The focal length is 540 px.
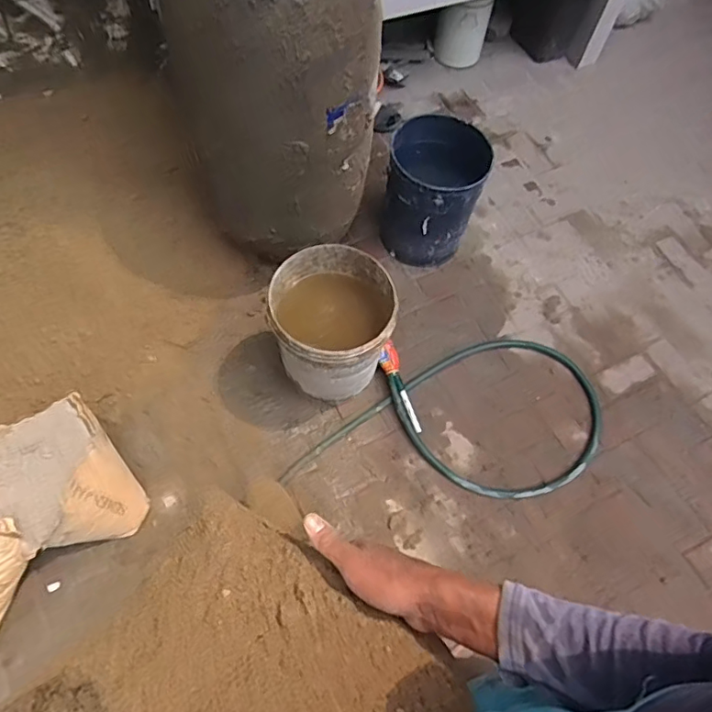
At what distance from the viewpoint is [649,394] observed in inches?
67.94

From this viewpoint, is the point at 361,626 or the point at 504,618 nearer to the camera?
the point at 504,618

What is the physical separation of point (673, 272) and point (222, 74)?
5.550 feet

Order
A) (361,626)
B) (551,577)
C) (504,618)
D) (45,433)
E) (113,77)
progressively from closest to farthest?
(504,618), (361,626), (45,433), (551,577), (113,77)

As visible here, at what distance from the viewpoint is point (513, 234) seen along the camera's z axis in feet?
6.708

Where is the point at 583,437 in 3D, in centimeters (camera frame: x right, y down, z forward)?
(68.2, 24.4, 163.1)

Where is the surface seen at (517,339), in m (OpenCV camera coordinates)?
(0.534, -0.053, 1.803)

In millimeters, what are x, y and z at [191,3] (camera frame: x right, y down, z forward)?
(-326, -699, 1076)

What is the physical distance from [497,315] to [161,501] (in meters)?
1.196

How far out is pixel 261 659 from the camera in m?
0.442

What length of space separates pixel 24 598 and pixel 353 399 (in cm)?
98.0

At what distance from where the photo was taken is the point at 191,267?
5.671 feet

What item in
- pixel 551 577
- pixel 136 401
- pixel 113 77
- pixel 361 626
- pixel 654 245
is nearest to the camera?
pixel 361 626

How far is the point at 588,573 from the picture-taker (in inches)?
57.57

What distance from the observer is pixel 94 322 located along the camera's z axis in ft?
5.294

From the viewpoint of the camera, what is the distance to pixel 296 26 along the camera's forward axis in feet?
3.562

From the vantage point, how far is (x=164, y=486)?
1.494 m

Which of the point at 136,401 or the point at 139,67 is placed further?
the point at 139,67

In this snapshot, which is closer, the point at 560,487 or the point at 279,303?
the point at 279,303

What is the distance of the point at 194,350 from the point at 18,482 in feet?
2.044

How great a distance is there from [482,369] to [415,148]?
73.9 centimetres

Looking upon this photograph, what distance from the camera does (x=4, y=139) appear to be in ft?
6.805

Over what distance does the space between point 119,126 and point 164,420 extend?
1200mm
